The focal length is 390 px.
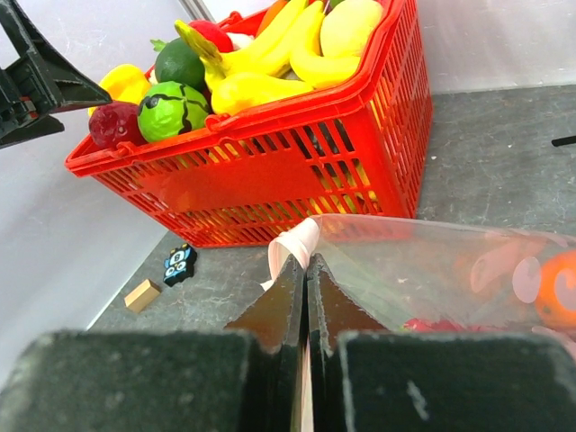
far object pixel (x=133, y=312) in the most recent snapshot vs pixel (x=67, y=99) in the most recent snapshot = pixel (x=133, y=312) in the most recent snapshot
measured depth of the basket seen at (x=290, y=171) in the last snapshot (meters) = 0.409
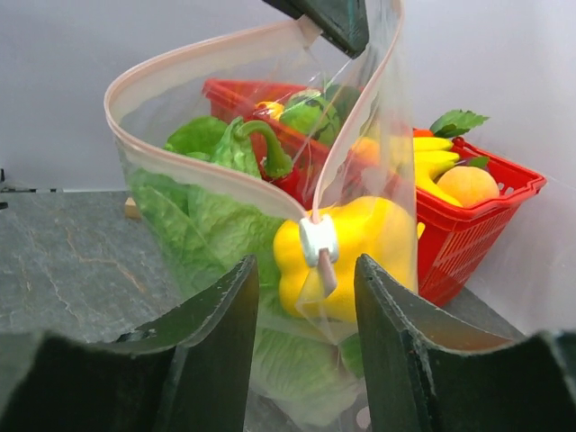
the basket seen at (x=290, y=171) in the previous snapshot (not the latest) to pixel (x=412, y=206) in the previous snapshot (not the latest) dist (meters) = 0.164
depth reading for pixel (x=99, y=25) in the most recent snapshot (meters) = 0.663
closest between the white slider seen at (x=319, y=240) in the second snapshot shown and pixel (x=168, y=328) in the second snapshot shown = pixel (x=168, y=328) in the second snapshot shown
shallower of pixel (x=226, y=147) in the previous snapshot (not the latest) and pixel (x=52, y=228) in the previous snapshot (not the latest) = pixel (x=226, y=147) in the previous snapshot (not the latest)
